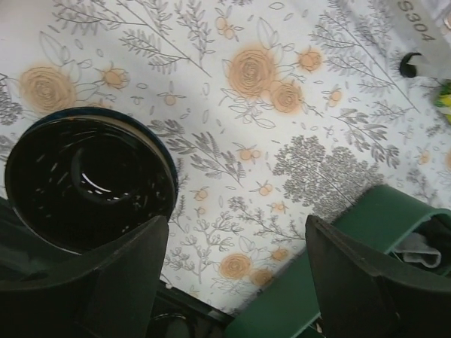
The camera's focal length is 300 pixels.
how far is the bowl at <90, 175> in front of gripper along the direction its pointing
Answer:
The remaining forward travel before the fingers are even with the bowl at <90, 175> is 8.6 cm.
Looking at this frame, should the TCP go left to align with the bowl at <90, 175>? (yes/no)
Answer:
Yes
